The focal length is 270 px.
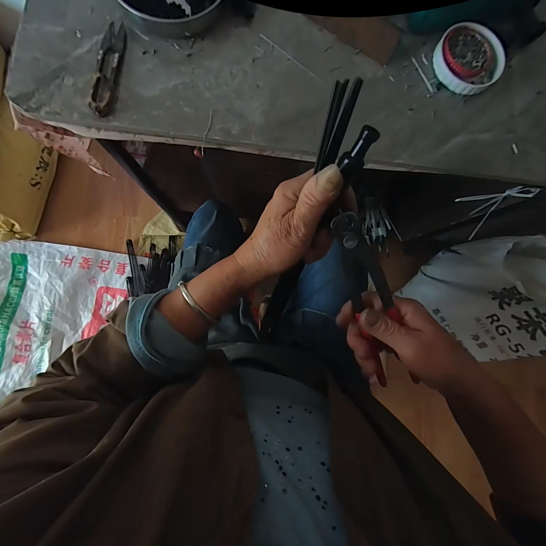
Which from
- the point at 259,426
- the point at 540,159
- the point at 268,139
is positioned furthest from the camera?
the point at 540,159

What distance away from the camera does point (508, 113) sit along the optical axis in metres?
0.365

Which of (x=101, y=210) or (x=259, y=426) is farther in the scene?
(x=101, y=210)

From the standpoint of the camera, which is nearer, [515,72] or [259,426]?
[259,426]

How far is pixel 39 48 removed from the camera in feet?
1.017

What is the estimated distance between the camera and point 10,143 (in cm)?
88.3

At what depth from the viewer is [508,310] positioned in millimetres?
780

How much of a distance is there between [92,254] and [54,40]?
0.872m

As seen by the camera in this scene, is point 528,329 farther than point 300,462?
Yes

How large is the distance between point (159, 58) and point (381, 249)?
101.8cm

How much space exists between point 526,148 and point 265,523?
1.674ft

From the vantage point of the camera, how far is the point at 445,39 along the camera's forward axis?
1.146 feet

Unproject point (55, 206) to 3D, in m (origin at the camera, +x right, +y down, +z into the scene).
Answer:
(-0.855, -0.260, 1.042)

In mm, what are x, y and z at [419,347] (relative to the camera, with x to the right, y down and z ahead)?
(129, 66, 234)

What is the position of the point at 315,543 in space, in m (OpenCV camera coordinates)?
(0.024, 0.151, 0.148)

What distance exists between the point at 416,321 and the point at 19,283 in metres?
1.344

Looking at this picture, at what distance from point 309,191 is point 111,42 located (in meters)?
0.327

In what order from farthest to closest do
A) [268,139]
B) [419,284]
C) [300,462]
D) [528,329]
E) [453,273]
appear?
[419,284] → [453,273] → [528,329] → [268,139] → [300,462]

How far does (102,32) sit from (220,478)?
476 millimetres

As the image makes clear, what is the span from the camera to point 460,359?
0.781 feet

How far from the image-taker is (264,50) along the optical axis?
1.105 ft

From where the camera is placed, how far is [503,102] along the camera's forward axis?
1.204 feet

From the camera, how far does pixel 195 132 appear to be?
0.316 m
